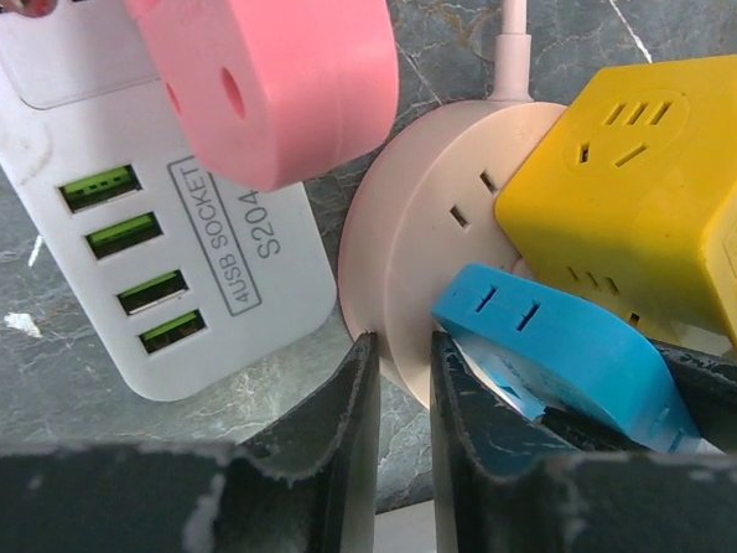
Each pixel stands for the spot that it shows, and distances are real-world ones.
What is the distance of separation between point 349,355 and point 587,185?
0.07 meters

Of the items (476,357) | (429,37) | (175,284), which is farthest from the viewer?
(429,37)

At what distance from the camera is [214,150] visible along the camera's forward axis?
78 millimetres

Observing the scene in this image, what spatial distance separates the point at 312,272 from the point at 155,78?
49mm

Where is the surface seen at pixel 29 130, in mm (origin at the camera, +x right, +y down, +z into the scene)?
(-56, -24, 93)

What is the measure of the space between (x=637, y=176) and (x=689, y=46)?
142mm

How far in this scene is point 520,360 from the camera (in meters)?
0.11

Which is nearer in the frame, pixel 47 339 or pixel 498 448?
pixel 498 448

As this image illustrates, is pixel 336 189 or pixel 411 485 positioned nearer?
pixel 336 189

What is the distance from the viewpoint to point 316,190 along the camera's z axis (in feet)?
0.50

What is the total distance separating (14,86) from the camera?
9.0cm

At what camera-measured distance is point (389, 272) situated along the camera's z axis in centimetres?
13.6

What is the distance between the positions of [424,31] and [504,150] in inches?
1.74

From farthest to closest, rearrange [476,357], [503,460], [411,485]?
[411,485] > [476,357] > [503,460]

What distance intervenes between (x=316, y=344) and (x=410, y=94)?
7.9 cm

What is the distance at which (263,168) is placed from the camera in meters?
0.06

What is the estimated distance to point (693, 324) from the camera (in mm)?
114

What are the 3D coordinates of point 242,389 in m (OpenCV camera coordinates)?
(-0.036, 0.033, 0.156)

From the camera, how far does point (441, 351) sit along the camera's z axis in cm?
12.5

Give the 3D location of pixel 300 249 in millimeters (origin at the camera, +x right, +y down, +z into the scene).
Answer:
(-15, -6, 121)

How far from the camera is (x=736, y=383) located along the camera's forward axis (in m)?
0.09

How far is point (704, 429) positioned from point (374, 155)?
0.357 feet

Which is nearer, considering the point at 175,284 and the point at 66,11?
the point at 66,11
